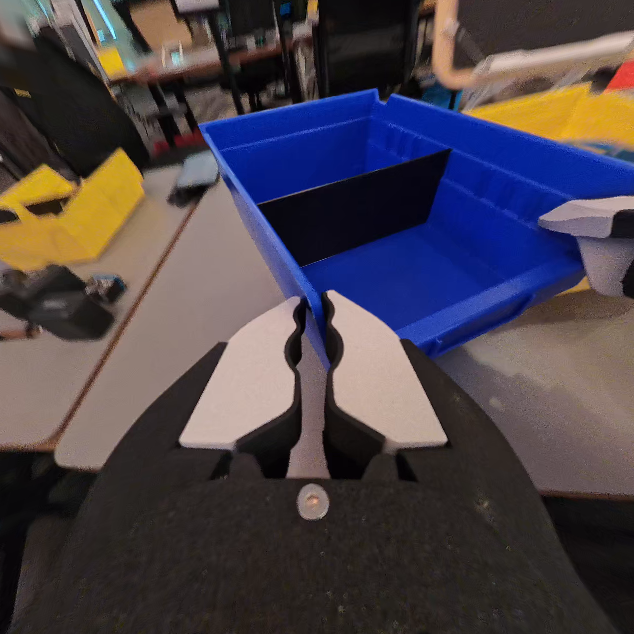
How far does the camera sit from point (396, 186) in inches?
Answer:
9.8
distance camera the black divider located at (350, 205)
Give it in inches.
Answer:
9.6
Which is further off, the blue bin located at (480, 261) or point (389, 76)?
Answer:
point (389, 76)
